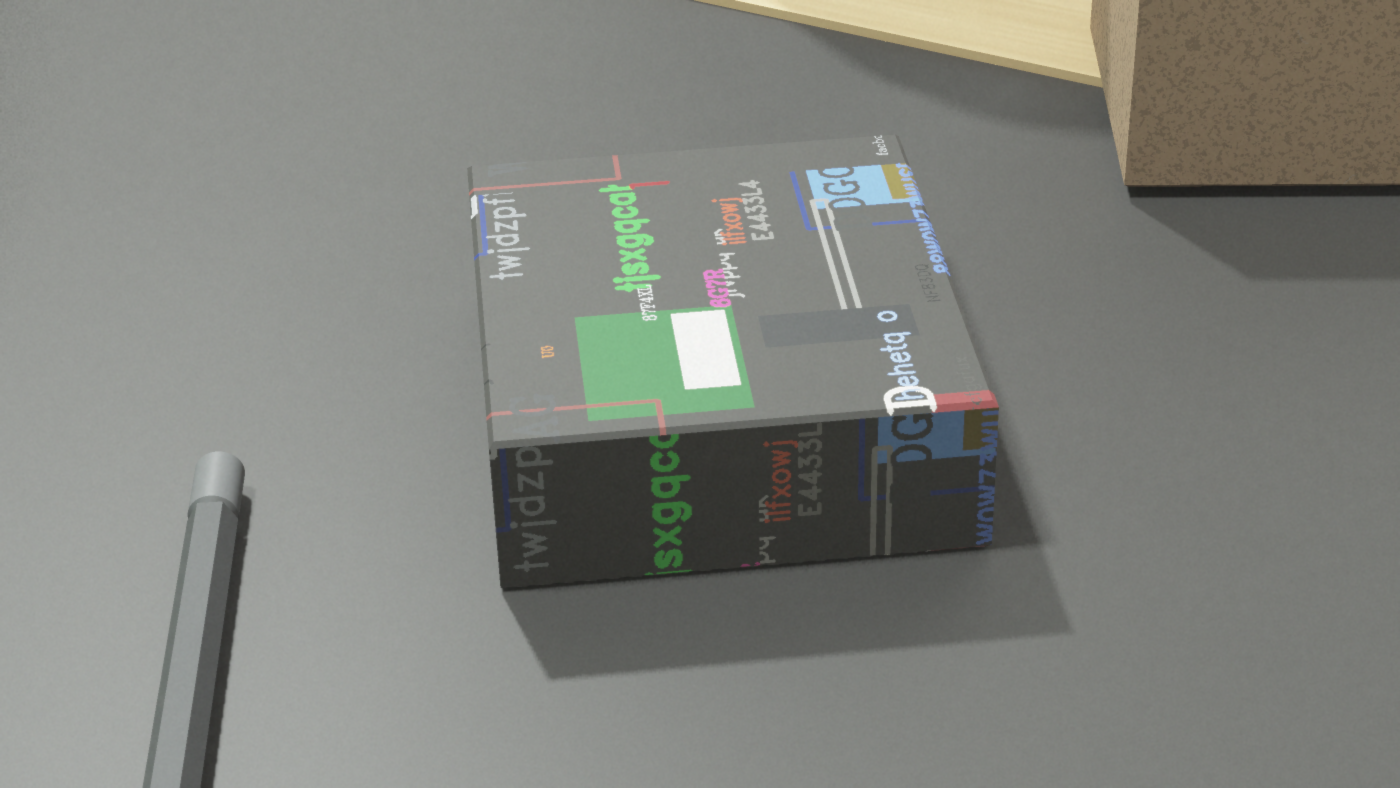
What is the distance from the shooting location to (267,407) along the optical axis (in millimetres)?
425

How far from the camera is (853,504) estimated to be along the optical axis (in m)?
0.381

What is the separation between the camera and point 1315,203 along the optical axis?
472mm

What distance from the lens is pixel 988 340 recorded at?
17.18 inches

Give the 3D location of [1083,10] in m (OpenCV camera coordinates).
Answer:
(0.080, -0.080, 0.535)

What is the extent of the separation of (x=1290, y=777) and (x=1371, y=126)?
161 mm

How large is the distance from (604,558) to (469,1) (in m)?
0.204

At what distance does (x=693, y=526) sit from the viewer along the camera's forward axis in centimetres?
38.0

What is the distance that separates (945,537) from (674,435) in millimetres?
46

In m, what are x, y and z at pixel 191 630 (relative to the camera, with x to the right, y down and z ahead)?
(-0.072, 0.034, 0.365)

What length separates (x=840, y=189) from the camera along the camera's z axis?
0.426 meters

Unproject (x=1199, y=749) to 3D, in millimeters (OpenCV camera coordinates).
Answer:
(68, 49, 351)

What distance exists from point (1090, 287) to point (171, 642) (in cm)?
17.5

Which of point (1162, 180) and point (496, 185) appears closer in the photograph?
point (496, 185)

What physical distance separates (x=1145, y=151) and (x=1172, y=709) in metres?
0.143

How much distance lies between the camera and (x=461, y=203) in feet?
1.571

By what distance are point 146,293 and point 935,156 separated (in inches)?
5.89

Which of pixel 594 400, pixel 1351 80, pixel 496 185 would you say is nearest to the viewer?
pixel 594 400

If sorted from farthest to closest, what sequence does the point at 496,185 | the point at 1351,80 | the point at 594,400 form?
the point at 1351,80 → the point at 496,185 → the point at 594,400

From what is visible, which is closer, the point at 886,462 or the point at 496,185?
the point at 886,462

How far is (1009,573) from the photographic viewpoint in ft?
1.259

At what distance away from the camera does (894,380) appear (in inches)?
14.92
